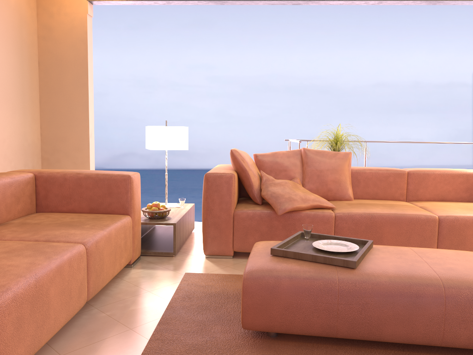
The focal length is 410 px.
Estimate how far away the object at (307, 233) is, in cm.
230.5
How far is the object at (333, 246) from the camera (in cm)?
215.8
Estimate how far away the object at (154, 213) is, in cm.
332.3
